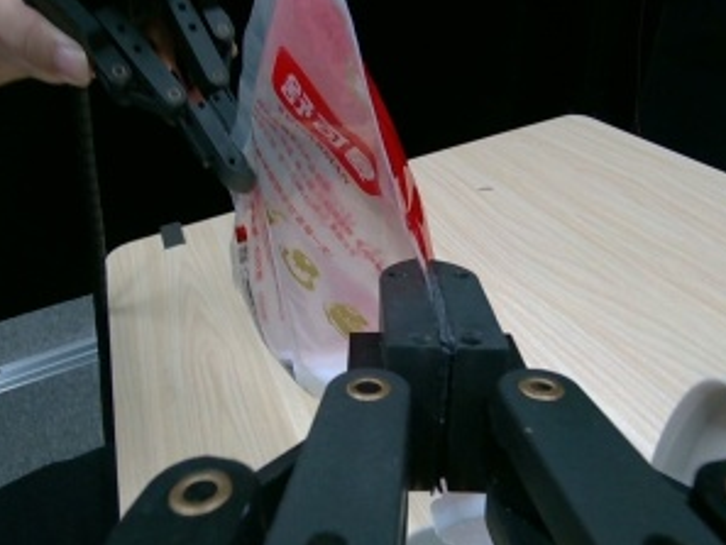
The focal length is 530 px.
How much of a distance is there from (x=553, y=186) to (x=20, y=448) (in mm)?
1190

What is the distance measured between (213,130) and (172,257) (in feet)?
1.057

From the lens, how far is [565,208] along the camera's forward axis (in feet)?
1.662

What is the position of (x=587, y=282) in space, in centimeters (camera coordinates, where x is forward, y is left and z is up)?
(41.6, -17.9, -0.8)

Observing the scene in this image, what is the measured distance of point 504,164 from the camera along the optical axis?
0.596 meters

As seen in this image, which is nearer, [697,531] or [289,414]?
[697,531]

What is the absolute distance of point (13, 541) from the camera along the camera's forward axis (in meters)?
0.370

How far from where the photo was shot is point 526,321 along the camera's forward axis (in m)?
0.389

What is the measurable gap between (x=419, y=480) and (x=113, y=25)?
0.727ft

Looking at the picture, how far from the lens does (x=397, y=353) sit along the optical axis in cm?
8.0

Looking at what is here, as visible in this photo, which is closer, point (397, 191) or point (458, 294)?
point (458, 294)

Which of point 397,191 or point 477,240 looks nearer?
point 397,191

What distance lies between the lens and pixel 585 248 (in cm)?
45.3

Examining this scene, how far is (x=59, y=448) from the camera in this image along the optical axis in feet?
3.702

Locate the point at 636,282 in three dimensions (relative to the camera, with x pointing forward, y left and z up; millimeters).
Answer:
(409, -215, -8)

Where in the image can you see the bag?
(319, 186)

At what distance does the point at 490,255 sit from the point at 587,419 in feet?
1.329

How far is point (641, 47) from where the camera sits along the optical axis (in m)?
1.376
